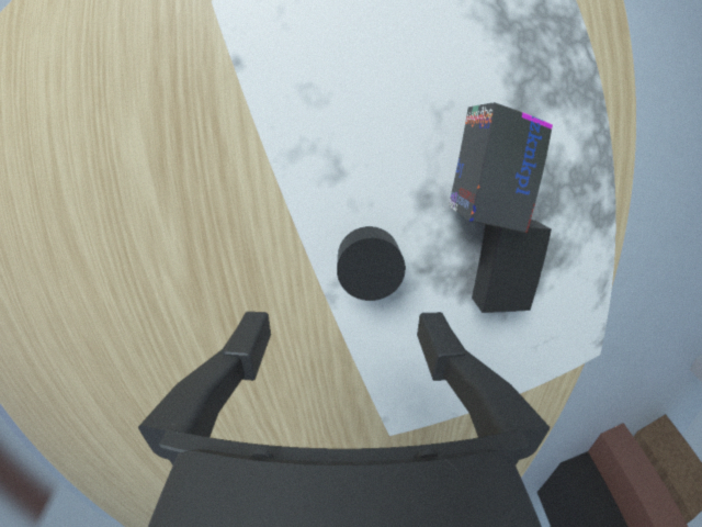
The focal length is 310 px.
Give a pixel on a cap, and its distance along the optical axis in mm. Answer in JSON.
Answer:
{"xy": [370, 264], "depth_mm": 179}

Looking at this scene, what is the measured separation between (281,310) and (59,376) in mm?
366

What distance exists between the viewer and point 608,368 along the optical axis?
1.13m

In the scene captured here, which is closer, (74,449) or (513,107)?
(513,107)

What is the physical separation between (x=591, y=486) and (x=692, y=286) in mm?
1453

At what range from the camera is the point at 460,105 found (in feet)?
0.54

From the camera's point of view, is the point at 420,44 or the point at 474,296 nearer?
the point at 420,44

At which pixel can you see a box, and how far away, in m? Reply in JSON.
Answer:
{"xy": [500, 166], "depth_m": 0.142}

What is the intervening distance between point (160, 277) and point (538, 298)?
0.30 meters

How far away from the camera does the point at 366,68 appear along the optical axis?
15.5 centimetres

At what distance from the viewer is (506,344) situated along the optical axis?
23.7 cm

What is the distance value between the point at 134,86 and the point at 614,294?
4.929 feet

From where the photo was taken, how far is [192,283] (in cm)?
20.9

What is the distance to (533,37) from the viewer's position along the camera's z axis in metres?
0.14

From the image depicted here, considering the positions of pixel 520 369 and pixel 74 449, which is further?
pixel 74 449

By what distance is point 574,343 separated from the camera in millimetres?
242

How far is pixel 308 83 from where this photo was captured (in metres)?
0.16

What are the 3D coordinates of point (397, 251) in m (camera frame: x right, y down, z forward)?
(0.027, -0.007, 0.176)

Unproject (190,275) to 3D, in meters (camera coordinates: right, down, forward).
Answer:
(-0.118, 0.008, 0.206)
